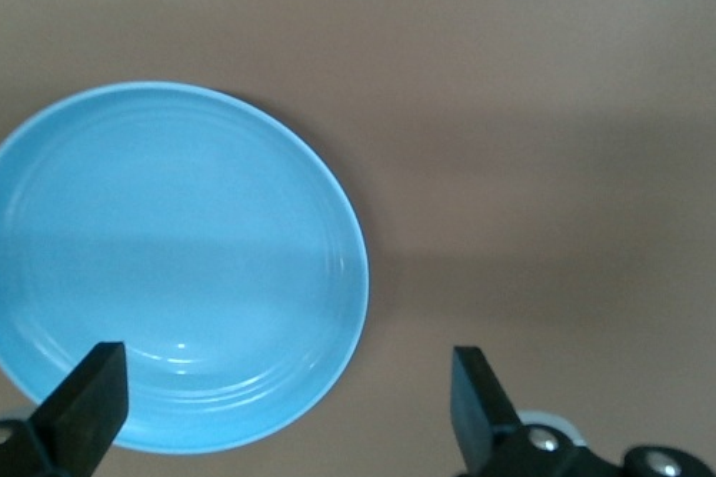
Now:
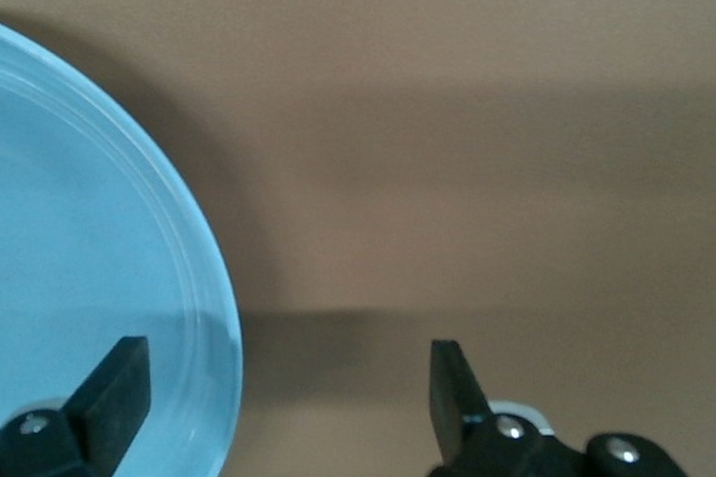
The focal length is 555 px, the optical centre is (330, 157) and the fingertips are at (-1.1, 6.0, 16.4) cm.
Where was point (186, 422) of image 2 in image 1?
[329, 322]
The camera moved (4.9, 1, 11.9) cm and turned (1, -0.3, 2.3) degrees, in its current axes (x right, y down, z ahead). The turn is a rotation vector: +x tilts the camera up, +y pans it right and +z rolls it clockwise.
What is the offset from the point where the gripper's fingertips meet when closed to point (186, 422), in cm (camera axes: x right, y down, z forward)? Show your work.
Same point in image 1: (329, 322)
Lens distortion: small
With the camera's turn undone = (329, 322) rotated by (-1, 0.3, -2.3) degrees = (339, 332)
Shift in x = 339 - 186 = 153 px
Pixels from centre = 339 - 330 = 9 px
Depth = (focal length * move right - pixels from centre * move ahead) / shift = (555 * 4.9 - 9 * 11.9) / 153 = (2719.5 - 107.1) / 153 = 2612.4 / 153 = 17.1 cm
Right of the camera = (x - centre x) * depth / focal length = (186 - 330) * 17.1 / 555 = -4.4 cm
Down from the camera = (y - centre y) * depth / focal length = (422 - 157) * 17.1 / 555 = 8.2 cm
From the fingertips = (right, down, depth) - fingertips = (-4.4, 8.2, 17.1) - (-1.1, 6.0, 16.4) = (-3.3, 2.2, 0.7) cm
Between the fingers? no
